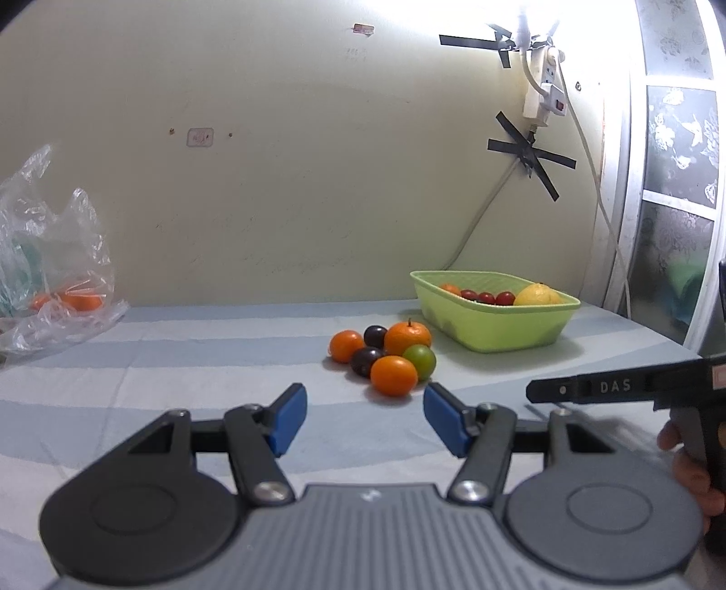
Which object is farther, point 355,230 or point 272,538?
point 355,230

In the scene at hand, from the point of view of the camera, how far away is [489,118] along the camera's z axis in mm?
443

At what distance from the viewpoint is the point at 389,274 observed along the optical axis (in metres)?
0.483

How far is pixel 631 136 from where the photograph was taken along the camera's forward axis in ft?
1.606

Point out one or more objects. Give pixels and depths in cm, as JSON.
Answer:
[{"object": "striped counter", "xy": [182, 345], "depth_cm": 28.5}]

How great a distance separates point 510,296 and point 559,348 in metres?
0.115

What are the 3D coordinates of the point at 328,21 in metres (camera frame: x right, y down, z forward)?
(-0.055, -0.380, 0.319)

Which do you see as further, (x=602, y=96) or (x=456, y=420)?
(x=602, y=96)

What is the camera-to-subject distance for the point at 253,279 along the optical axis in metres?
0.418

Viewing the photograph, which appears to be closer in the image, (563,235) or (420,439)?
(420,439)

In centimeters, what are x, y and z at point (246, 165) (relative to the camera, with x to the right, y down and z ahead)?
(-15.0, -17.6, 36.5)

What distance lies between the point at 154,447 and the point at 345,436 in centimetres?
13.7

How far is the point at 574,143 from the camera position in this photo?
51.3cm

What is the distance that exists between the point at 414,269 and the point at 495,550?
465 mm

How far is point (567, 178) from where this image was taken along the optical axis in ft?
1.756

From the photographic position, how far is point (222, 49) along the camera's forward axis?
0.294m

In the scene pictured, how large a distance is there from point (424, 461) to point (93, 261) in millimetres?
400

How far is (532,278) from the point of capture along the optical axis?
58.6cm
